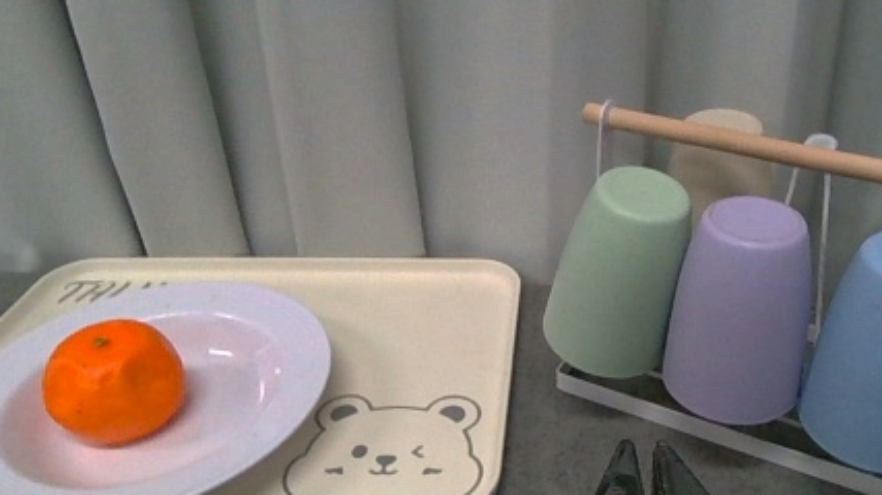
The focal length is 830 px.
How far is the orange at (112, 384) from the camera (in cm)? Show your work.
Physical span ≈ 7.3 cm
Edge pixels: (90, 327), (135, 440)
Span in pixels = √((135 − 90)² + (440 − 327)²) = 122 px
Depth = focal length × physical span / span in pixels = 830 × 7.3 / 122 = 49.7 cm
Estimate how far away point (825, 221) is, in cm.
51.1
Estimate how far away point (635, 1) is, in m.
0.558
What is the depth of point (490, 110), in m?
0.596
